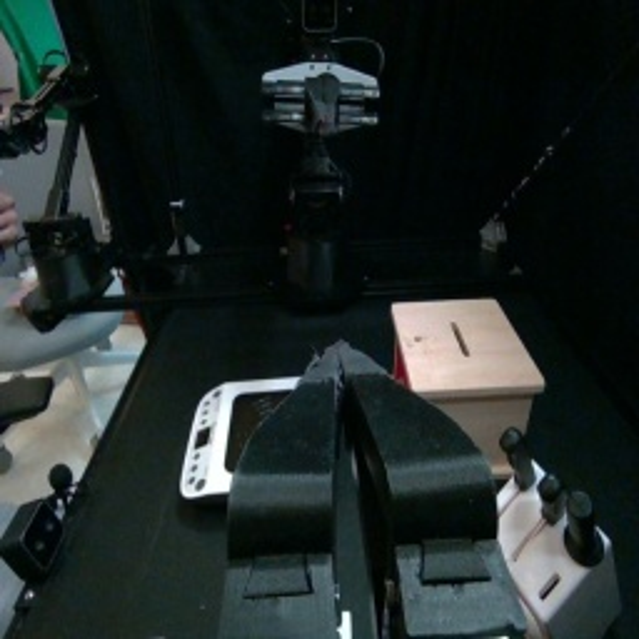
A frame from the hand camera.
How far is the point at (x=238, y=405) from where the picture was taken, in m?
0.577 metres
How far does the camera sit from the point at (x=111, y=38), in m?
0.877 metres
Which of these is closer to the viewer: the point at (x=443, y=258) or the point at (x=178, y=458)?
the point at (x=178, y=458)
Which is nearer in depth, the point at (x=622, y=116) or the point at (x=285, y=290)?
the point at (x=622, y=116)
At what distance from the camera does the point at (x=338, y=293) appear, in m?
0.817 metres
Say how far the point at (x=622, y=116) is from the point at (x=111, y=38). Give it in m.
1.016 metres
